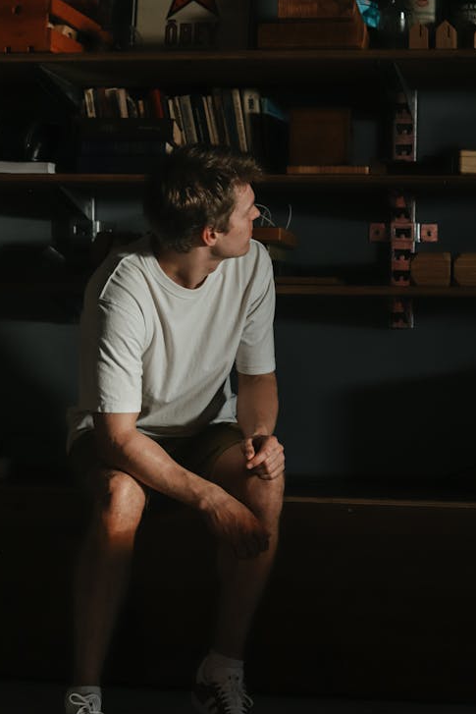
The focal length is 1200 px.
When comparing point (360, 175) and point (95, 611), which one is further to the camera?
point (360, 175)

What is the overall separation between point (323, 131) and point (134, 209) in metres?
0.64

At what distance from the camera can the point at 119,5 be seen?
3472 millimetres

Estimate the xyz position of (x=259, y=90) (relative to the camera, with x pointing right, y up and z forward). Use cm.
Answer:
(6, 76, 339)

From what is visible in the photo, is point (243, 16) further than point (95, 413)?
Yes

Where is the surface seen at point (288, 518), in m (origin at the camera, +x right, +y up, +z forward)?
(0.12, -0.38, 2.85)

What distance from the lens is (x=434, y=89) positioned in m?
3.32

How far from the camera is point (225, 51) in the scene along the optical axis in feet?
10.1

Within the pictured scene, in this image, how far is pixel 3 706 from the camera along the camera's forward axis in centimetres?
276

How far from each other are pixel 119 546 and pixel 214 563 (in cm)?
49

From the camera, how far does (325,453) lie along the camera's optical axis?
3406 millimetres

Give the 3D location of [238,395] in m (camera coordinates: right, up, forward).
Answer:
(0.00, -0.09, 2.88)

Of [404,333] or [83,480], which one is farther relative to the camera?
[404,333]

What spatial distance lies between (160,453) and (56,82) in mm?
1285

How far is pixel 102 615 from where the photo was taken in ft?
7.97

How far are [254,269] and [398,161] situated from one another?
61cm

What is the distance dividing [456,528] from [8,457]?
1233 mm

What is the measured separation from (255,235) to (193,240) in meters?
0.57

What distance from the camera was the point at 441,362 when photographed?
3351mm

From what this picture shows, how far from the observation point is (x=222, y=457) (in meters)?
2.67

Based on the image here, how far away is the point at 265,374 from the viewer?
284 cm
